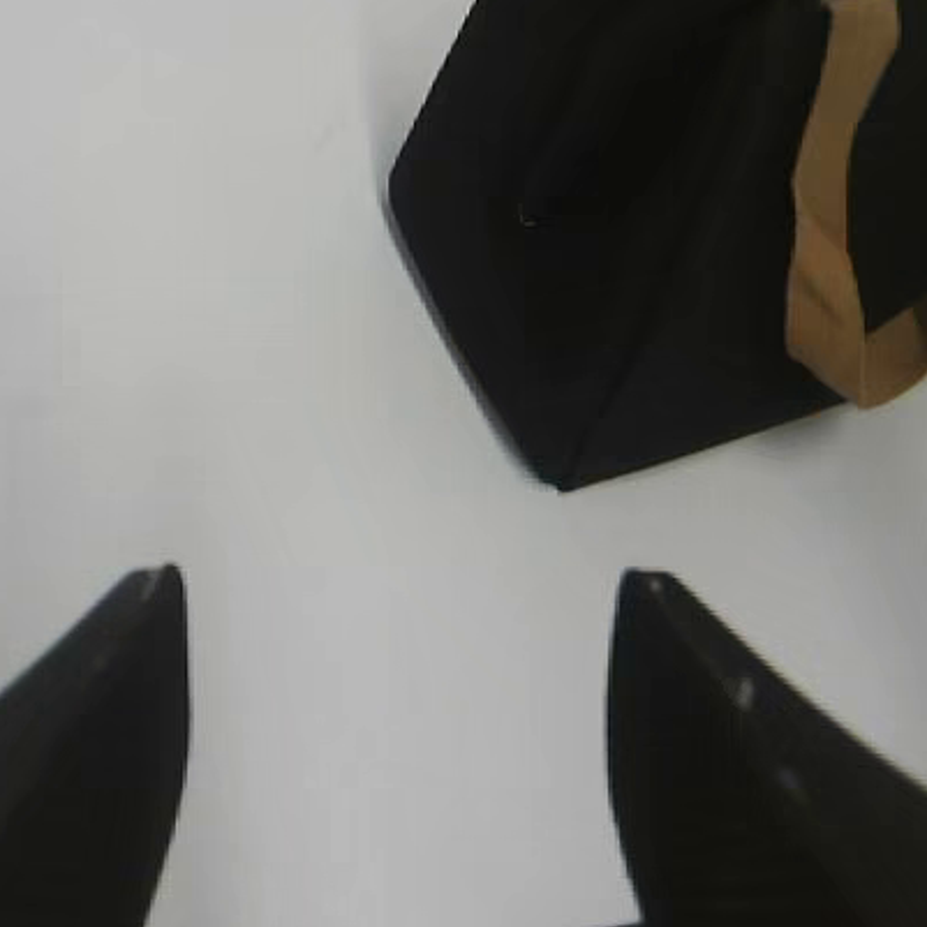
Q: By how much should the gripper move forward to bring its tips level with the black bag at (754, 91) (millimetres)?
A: 218 millimetres
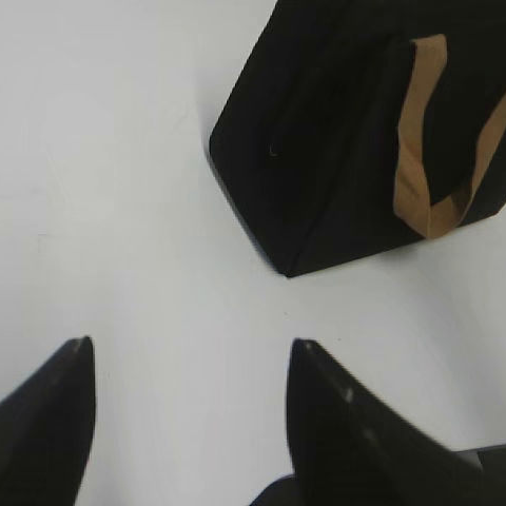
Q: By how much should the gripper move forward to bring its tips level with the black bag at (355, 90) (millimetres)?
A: 223 millimetres
